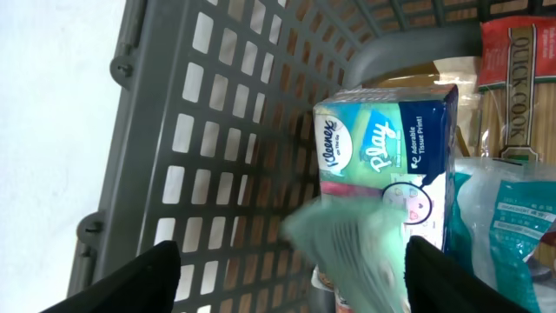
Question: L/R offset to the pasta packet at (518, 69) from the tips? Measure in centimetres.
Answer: Right: 18.9 centimetres

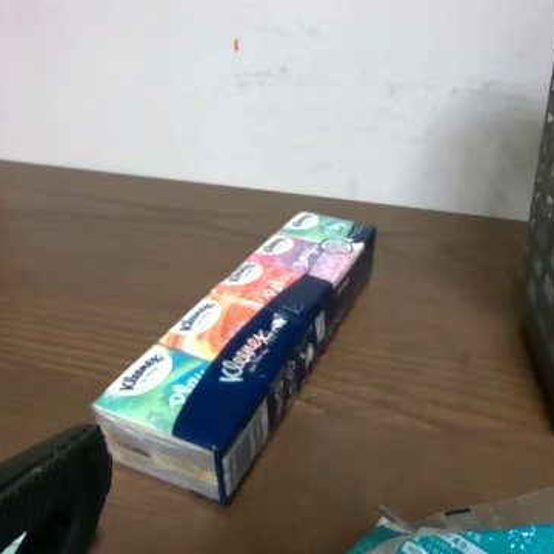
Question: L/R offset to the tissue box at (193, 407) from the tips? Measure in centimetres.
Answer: Left: 7.6 centimetres

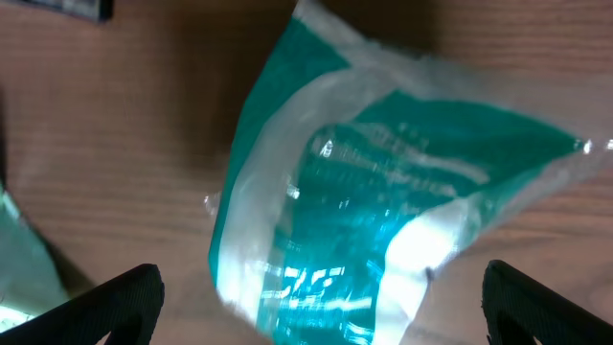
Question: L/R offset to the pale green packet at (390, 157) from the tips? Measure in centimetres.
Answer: Right: 2.2 centimetres

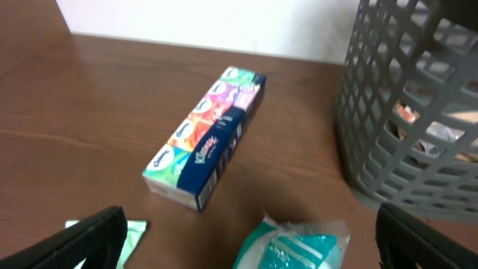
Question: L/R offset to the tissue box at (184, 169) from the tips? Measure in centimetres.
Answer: Left: 6.7 centimetres

